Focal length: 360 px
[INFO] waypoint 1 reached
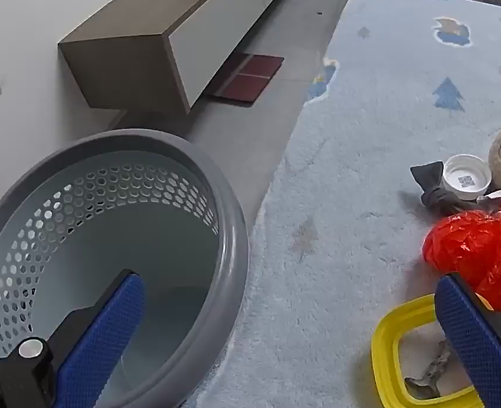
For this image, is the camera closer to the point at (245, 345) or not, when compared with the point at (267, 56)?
yes
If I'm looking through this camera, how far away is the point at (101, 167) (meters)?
0.34
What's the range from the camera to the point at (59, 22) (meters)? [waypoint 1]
0.69
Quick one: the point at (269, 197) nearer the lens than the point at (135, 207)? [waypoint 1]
yes
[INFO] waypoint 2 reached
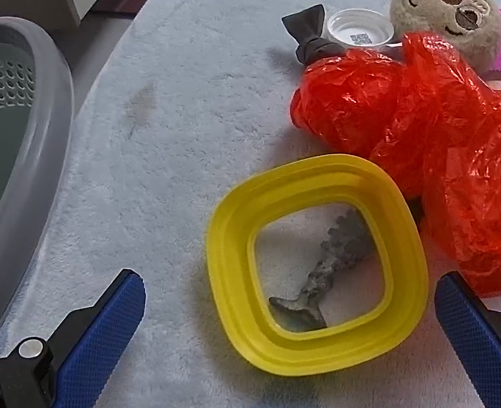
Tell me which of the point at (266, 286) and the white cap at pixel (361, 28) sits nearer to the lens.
point at (266, 286)
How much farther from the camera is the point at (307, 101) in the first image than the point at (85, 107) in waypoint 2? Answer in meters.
0.16
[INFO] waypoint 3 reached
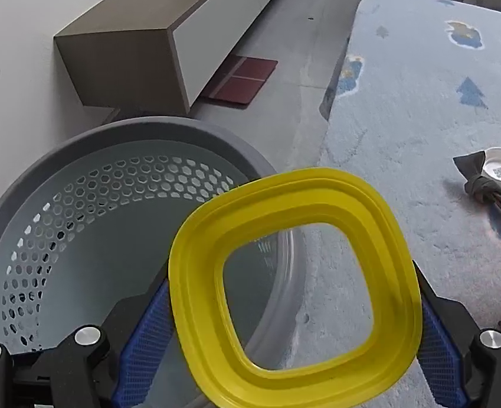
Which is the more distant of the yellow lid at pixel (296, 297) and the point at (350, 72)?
point at (350, 72)
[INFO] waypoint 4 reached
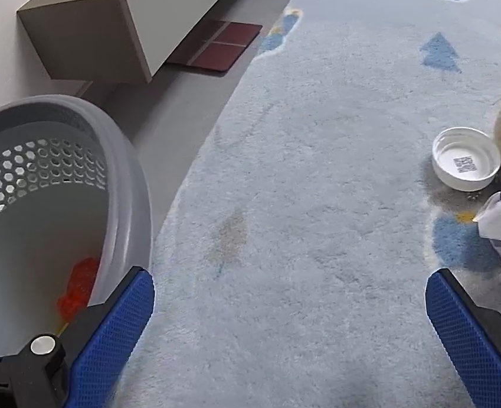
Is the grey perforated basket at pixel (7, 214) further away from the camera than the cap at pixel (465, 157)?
yes
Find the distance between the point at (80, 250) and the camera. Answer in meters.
0.36
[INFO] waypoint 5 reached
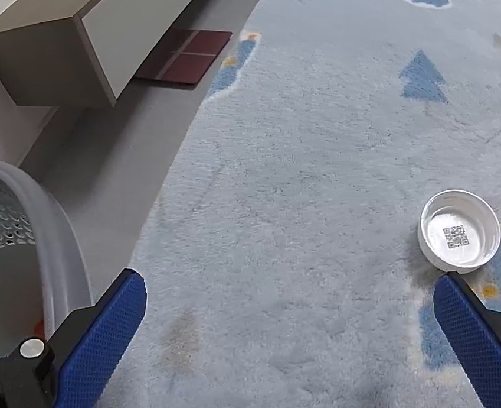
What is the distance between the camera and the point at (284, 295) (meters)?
0.15
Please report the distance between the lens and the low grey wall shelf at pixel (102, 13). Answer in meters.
0.53
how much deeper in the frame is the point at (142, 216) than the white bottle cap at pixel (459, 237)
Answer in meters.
0.57
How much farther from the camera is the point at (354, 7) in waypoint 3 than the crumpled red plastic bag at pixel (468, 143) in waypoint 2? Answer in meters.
1.39
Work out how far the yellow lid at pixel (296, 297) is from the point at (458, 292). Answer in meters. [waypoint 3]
0.10
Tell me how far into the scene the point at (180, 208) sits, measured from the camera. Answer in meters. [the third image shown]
0.36
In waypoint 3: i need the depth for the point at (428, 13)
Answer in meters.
0.44
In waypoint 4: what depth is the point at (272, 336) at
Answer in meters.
0.15
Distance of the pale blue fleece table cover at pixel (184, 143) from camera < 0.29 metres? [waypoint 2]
yes
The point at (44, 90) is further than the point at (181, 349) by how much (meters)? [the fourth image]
0.60
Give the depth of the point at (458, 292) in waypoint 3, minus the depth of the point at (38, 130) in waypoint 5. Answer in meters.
-0.60
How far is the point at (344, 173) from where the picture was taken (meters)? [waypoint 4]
0.19
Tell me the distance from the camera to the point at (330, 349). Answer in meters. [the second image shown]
0.12
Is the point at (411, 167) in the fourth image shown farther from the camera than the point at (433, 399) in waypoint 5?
yes
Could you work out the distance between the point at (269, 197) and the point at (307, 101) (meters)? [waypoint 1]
0.12
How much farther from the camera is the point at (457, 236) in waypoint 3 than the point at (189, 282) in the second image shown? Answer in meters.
0.08
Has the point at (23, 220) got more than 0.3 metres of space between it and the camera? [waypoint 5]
no
